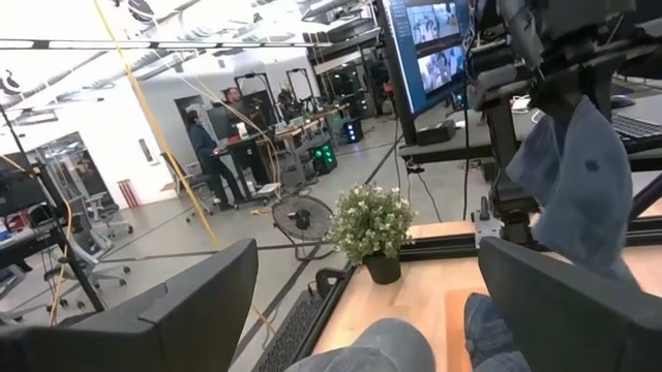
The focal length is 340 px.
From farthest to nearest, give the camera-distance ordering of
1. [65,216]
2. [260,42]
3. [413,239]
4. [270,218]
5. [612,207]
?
[260,42] > [270,218] > [65,216] > [413,239] > [612,207]

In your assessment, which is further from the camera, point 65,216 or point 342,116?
point 342,116

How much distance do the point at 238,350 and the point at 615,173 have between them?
2.291 meters

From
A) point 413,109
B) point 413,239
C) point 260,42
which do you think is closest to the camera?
point 413,239

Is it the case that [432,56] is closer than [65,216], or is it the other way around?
[432,56]

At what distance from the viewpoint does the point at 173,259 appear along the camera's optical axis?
12.944ft

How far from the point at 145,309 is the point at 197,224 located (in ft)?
17.626

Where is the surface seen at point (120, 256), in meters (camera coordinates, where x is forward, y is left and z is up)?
(4.636, 2.979, -0.937)

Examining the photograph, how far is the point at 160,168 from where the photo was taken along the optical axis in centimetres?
630.3

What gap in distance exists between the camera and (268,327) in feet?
7.351

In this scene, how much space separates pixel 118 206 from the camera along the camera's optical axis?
5.966m

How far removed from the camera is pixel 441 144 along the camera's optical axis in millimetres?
1171

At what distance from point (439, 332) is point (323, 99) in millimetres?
6130

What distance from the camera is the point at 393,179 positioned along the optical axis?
4.278 meters

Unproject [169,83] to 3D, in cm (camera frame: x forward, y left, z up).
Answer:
(573.5, 283.9, 184.1)

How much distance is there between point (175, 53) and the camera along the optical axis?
5643 millimetres

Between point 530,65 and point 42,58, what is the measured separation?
6666 millimetres

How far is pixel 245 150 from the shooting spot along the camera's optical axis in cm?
512.0

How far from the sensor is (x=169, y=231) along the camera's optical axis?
5.081m

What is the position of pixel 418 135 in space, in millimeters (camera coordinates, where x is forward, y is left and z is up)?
(1211, -306, 195)

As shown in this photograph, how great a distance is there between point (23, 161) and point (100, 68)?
3.794 m

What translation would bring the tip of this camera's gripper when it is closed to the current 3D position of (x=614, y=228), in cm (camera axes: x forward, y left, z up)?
(18.3, -23.9, -1.6)

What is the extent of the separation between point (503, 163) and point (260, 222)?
156.12 inches

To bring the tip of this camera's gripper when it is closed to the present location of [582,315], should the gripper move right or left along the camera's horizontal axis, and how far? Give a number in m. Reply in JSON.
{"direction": "right", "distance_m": 0.040}

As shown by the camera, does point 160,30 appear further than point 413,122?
Yes

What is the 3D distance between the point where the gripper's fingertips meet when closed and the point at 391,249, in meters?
0.556

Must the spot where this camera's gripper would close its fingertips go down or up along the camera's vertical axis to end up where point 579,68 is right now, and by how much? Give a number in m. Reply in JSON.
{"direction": "up", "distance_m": 0.137}
